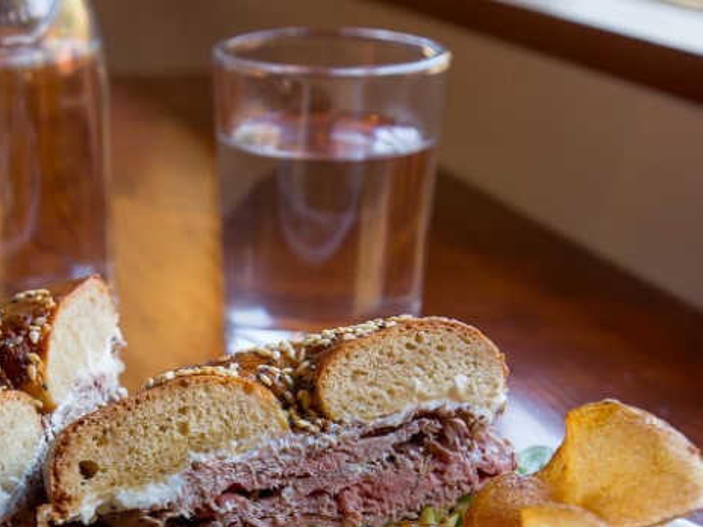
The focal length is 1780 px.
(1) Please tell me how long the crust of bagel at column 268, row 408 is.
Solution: 9.9cm
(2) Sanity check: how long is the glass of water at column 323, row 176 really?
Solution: 8.6cm
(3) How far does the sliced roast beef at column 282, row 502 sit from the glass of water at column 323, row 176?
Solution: 12.7cm
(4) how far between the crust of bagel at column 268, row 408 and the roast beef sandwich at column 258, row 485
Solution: 1.8cm
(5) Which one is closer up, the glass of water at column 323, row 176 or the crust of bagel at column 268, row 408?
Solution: The crust of bagel
